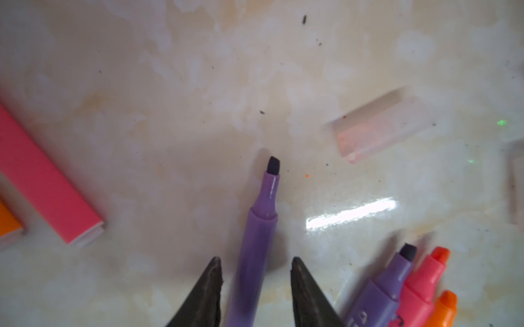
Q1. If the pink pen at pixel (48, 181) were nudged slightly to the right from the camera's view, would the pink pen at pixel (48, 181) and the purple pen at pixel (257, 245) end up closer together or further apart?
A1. closer together

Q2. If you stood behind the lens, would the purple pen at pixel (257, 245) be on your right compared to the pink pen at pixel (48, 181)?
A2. yes

